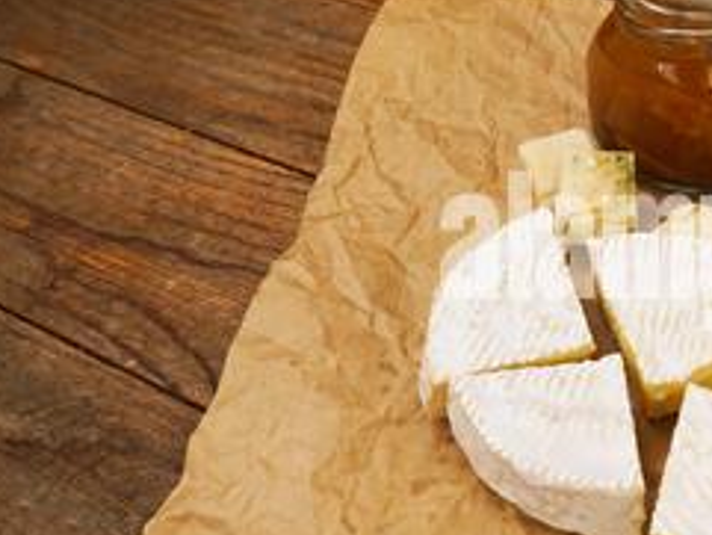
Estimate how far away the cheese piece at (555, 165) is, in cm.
53.1
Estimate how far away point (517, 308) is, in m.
0.489
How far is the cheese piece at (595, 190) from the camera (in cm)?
52.1
